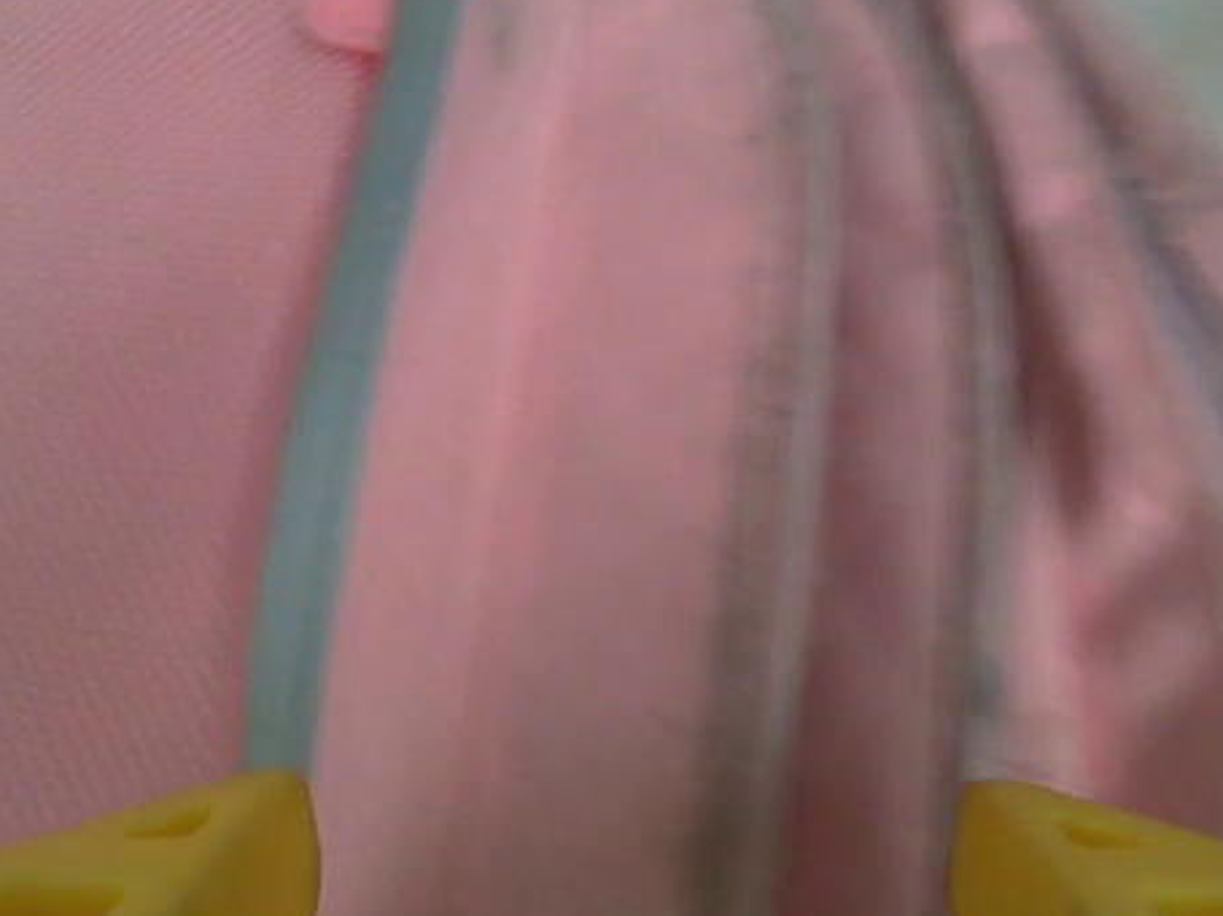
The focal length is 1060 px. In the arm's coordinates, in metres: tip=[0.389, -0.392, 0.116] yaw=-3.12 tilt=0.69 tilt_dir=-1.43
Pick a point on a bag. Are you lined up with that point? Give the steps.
Bag: pixel (588, 332)
Going straight down, the gripper lands at: (655, 803)
Error right in the picture ≈ -0.008 m
Error up in the picture ≈ 0.054 m
Picture right, in the arm's axes = (cos(yaw), sin(yaw)) = (cos(-3.12), sin(-3.12)) = (-1.000, -0.022)
Picture up, in the arm's axes = (-sin(yaw), cos(yaw)) = (0.022, -1.000)
Move = error right · picture right + error up · picture up = -0.008 · (-1.000, -0.022) + 0.054 · (0.022, -1.000) = (0.009, -0.054) m
Goal = tip + move = (0.389, -0.392) + (0.009, -0.054) = (0.398, -0.446) m
Length of the move = √(0.009² + (-0.054)²) = 0.055 m
Lined up (within 0.02 m)? 0.055 ≥ 0.02, so no
